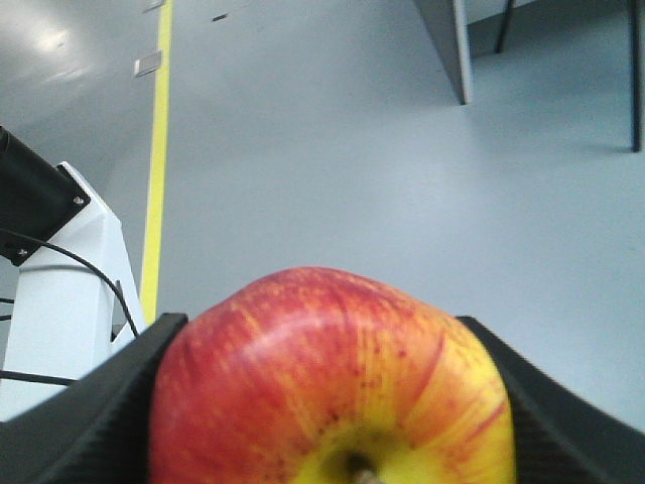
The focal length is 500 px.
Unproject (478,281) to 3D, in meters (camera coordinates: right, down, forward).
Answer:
(0.375, 0.138, 1.167)

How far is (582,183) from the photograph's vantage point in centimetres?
120.6

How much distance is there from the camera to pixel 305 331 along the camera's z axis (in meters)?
0.088

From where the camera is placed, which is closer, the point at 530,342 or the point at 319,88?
the point at 530,342

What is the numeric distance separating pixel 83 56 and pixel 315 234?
1610mm

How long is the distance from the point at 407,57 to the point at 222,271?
908 mm

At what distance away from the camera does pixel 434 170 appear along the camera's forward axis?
1.365 metres

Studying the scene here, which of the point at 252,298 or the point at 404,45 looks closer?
the point at 252,298

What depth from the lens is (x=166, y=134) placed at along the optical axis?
71.12 inches

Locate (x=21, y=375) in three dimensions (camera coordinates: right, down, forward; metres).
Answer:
(-0.245, 0.126, 0.412)

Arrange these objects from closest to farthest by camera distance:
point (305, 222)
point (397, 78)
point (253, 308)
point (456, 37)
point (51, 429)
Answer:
point (51, 429), point (253, 308), point (456, 37), point (305, 222), point (397, 78)

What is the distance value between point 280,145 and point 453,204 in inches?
23.57

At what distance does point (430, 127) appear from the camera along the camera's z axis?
1448 mm

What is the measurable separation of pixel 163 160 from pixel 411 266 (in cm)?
97.4

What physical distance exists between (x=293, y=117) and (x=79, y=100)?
40.97 inches

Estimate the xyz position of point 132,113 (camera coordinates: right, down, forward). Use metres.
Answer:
(-0.722, -0.426, 1.937)

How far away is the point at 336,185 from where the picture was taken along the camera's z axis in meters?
1.448

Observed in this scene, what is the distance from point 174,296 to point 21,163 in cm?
99.2

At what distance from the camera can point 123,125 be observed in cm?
191.3

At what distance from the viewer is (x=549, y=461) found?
0.075 m

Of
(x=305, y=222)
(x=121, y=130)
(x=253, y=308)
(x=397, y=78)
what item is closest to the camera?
(x=253, y=308)

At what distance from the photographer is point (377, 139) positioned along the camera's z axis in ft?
4.881

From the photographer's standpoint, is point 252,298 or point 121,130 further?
point 121,130
